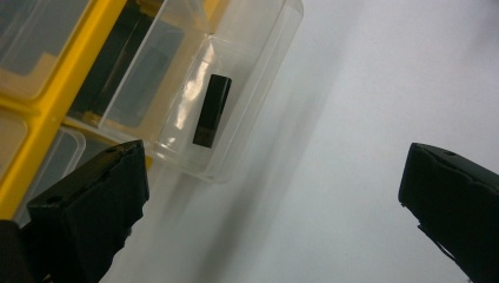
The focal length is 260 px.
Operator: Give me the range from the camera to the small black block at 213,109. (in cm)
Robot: 21.2cm
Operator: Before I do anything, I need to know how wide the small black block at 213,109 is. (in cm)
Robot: 1.7cm
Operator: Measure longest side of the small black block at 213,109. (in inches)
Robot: 2.4in
